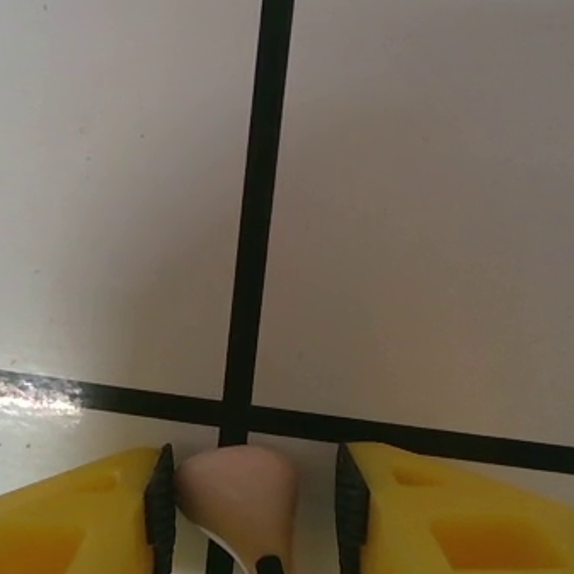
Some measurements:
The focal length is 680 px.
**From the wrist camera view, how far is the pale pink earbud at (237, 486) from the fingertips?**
0.3cm

